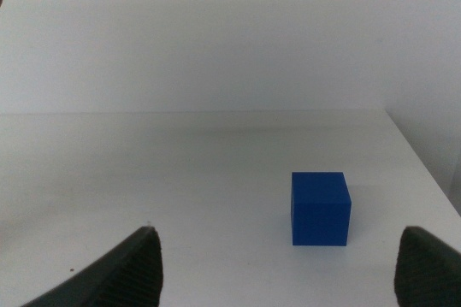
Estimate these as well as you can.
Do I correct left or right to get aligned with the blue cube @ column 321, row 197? I'm going with right.
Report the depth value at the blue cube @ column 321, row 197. The camera is 335 mm from the blue cube @ column 321, row 197.
